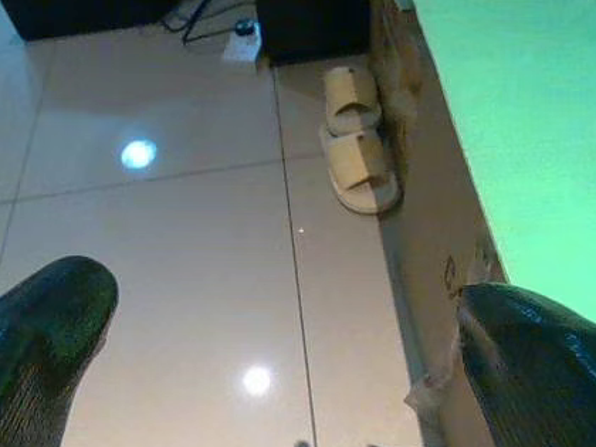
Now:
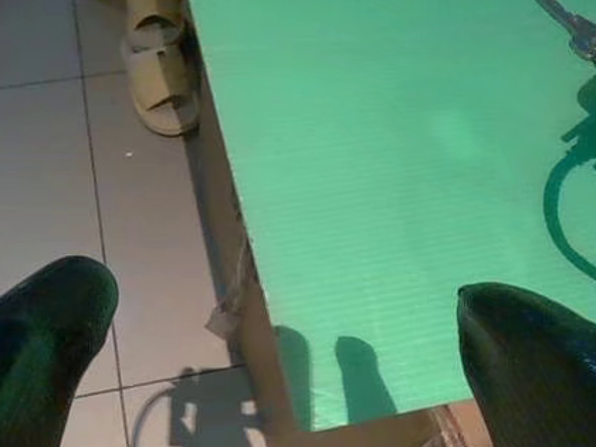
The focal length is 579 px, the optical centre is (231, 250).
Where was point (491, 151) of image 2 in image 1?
out of view
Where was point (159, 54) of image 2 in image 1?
[358, 138]
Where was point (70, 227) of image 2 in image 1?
[270, 300]
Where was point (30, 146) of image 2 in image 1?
[235, 224]
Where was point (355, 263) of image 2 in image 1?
out of view
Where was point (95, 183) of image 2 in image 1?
[294, 259]
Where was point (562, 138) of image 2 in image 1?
out of view
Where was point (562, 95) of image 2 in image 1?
out of view
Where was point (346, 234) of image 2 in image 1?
out of view
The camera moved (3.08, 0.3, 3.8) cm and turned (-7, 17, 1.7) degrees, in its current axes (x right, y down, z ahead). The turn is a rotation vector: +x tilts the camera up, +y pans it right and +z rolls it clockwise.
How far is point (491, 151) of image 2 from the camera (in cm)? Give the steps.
Same point in image 1: out of view, so can't triangulate
Depth by eye ≈ 24.6 cm
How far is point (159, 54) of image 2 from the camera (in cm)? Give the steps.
Same point in image 1: (358, 138)
Lens distortion: small
With the camera's turn undone = (358, 138) rotated by (7, -17, -1.7) degrees = (181, 64)
Shift in x = 181 - 159 = 22 px
Pixels from centre = 181 - 231 = -50 px
Depth = (focal length · move right - pixels from centre · move ahead) / shift = (579 · 3.08 - (-50) · 3.8) / 22 = (1783.32 - (-190)) / 22 = 1973.32 / 22 = 89.7 cm
